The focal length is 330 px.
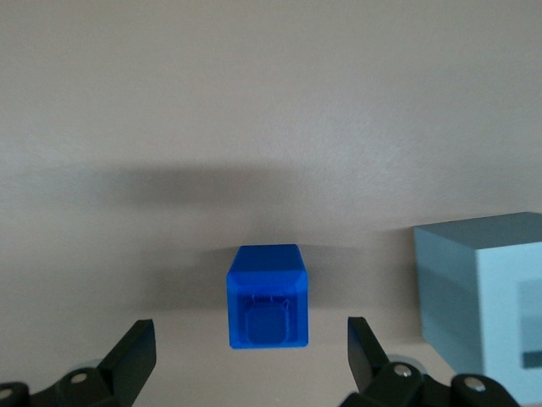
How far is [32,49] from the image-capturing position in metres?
0.23

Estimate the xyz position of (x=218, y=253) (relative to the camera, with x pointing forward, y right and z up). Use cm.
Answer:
(24.8, -4.2, -3.8)

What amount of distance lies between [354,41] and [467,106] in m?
0.10

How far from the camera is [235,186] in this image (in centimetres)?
24.3

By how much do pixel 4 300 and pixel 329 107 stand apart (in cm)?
28.8

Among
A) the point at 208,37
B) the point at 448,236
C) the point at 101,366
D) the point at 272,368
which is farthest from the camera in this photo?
the point at 272,368

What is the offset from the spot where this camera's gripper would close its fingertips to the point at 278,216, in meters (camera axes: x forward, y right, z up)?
(0.090, 0.012, 0.044)

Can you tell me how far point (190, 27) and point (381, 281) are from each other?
23.5 centimetres

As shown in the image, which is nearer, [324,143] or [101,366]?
[101,366]

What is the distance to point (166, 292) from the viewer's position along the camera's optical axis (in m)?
0.25

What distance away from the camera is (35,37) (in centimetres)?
23.2

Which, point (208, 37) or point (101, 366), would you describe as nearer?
point (101, 366)

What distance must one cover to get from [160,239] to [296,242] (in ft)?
0.34

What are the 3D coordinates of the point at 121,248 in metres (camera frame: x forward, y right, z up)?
(0.247, -0.116, -0.033)

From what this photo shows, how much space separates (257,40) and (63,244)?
0.691ft

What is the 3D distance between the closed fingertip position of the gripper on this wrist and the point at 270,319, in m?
0.03

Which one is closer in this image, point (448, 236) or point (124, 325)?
point (448, 236)

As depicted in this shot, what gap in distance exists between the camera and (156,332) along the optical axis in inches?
9.94

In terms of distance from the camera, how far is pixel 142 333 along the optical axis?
0.418 ft

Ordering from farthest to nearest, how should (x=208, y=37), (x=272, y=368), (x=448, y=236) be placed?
(x=272, y=368), (x=208, y=37), (x=448, y=236)

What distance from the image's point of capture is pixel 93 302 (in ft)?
0.82

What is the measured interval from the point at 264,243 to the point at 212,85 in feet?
0.40

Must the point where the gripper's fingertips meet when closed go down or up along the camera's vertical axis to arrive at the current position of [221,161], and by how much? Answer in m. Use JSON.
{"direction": "up", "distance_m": 0.085}

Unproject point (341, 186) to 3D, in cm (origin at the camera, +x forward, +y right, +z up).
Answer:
(24.4, 5.0, 1.3)

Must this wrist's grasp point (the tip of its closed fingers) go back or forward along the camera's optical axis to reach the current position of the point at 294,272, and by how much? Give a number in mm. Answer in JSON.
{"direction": "forward", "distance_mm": 28}

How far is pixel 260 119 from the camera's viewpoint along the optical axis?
0.24m

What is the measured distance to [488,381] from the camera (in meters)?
0.09
